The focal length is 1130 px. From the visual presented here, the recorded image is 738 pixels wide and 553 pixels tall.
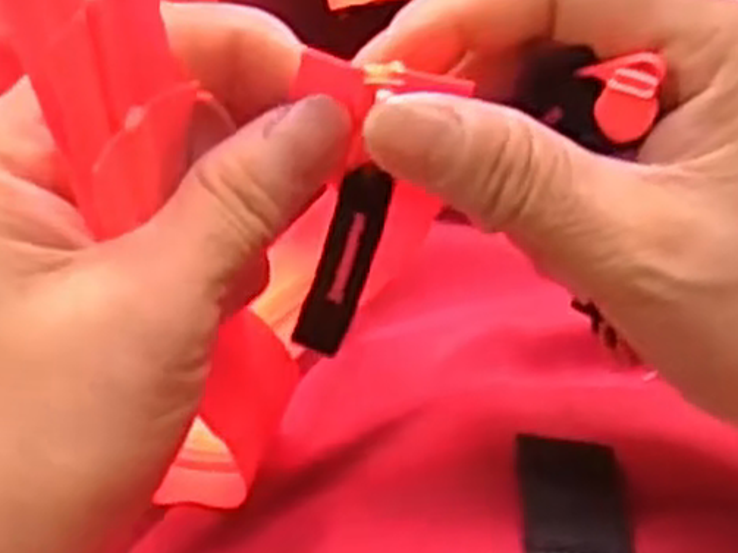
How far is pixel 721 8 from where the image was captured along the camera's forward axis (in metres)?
0.214

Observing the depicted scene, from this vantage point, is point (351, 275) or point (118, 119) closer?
point (118, 119)

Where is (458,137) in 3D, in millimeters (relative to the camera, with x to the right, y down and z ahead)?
(17, -26, 215)

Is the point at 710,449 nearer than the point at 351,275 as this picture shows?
No

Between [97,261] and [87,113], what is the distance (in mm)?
28

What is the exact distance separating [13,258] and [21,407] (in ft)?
0.089

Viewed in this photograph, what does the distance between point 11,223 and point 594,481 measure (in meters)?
0.148

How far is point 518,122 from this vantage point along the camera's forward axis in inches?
8.55

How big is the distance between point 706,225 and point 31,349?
0.412 ft

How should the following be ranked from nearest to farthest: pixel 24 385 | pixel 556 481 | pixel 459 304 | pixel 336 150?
pixel 24 385
pixel 336 150
pixel 556 481
pixel 459 304

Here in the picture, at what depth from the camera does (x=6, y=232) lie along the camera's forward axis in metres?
0.208

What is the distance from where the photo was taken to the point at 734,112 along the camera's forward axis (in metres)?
0.213

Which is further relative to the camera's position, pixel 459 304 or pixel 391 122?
pixel 459 304

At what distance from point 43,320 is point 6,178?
2.9cm

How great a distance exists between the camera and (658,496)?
0.903 feet

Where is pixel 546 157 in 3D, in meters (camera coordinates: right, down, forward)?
(0.034, -0.023, 0.216)

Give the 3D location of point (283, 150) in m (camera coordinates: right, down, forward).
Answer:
(-0.017, -0.025, 0.224)

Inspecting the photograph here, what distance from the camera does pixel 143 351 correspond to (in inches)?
8.08

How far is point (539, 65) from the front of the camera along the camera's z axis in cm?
23.0

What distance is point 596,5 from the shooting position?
0.215m

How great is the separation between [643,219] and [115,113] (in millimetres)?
100

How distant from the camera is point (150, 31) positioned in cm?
20.9

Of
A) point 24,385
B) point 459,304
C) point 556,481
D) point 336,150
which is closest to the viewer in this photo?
point 24,385
